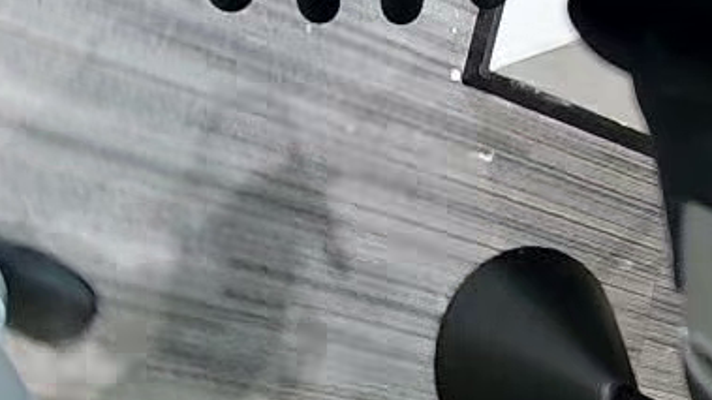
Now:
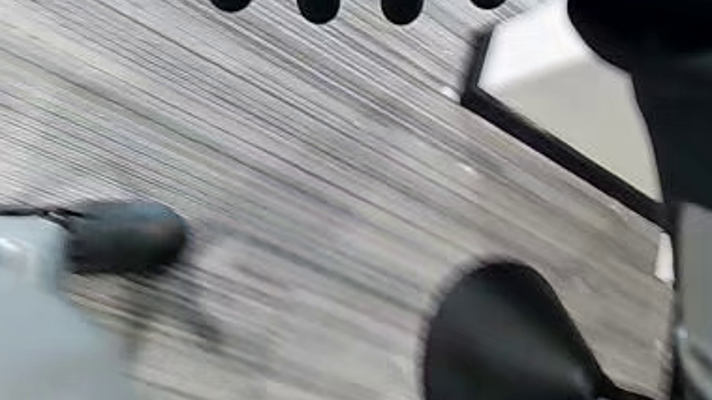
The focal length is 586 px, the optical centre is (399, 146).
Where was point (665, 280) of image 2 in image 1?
out of view
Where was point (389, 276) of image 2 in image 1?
[395, 282]
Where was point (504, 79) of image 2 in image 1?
[508, 57]
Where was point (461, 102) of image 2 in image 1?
[474, 84]
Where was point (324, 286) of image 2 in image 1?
[321, 300]
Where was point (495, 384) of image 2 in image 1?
[514, 392]
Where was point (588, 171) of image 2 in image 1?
[630, 142]
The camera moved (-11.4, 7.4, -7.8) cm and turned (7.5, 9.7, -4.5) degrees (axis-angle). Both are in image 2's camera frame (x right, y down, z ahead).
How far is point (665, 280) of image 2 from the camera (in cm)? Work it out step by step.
Match in image 1: out of view, so can't triangulate
Depth: about 92.7 cm
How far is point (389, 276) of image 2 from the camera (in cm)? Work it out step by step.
Match in image 1: (395, 282)
Lens distortion: small
Without the rotation = (395, 282) rotated by (-7.5, -9.7, 4.5) degrees = (278, 364)
Parallax in x = 278 - 389 = -111 px
Pixels from centre = 278 - 399 = -121 px
Depth = (focal length * move right - pixels from centre * move ahead) / parallax = (586 * (-11.4) - (-121) * (-7.8)) / (-111) = (-6680.4 - 943.8) / (-111) = -7624.2 / (-111) = 68.7 cm
